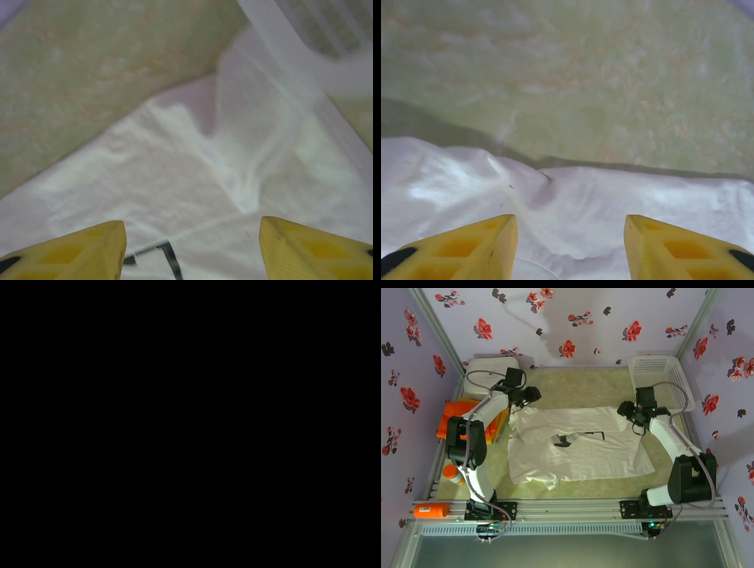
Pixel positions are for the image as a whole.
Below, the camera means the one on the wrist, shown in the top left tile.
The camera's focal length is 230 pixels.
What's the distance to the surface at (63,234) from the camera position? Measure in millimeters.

approx. 285 millimeters

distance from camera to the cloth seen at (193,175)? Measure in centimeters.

approx. 22.7 centimeters

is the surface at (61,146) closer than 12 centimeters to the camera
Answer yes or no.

no

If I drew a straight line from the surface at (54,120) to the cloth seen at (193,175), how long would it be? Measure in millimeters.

approx. 215 millimeters

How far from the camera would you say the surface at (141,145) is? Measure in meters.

approx. 0.251 meters

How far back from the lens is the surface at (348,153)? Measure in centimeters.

approx. 17.9 centimeters

